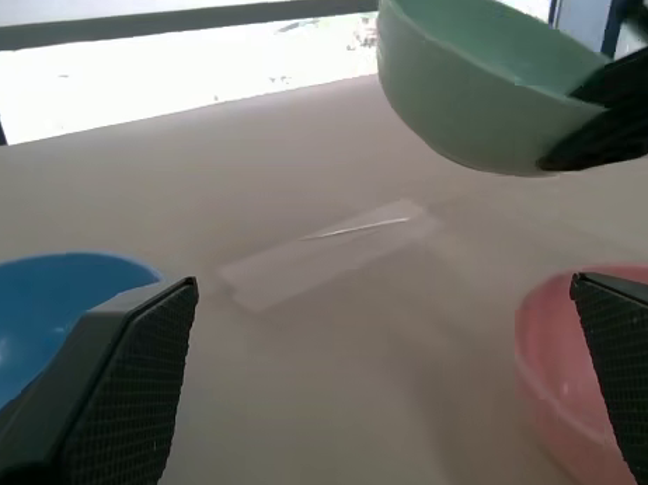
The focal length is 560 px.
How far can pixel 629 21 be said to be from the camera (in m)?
0.26

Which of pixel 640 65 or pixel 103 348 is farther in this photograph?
pixel 640 65

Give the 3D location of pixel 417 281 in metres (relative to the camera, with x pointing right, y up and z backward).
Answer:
(0.060, -0.025, -0.355)

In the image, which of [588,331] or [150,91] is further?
[150,91]

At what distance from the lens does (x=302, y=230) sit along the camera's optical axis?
1.385 feet

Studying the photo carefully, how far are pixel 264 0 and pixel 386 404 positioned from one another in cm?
78.5

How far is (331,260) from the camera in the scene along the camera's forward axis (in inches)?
15.09

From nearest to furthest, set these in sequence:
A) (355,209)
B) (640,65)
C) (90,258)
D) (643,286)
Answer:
(643,286), (640,65), (90,258), (355,209)

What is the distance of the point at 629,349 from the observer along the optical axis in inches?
3.28

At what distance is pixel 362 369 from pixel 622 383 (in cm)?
20.6

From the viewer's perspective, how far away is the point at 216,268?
0.38 m

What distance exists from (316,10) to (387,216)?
0.61 metres

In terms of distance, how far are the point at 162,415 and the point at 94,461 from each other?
0.02 metres

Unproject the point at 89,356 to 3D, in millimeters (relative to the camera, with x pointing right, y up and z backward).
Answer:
(-29, -14, -69)

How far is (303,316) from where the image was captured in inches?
12.93

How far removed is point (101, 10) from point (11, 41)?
127 mm

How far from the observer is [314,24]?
3.355ft

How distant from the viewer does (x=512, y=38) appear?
36.1 cm

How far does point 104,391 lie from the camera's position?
65mm

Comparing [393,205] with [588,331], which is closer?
[588,331]

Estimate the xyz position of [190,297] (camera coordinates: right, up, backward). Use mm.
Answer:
(-23, -10, -98)

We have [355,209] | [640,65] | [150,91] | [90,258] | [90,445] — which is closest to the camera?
[90,445]

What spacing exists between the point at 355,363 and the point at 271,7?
2.456 feet
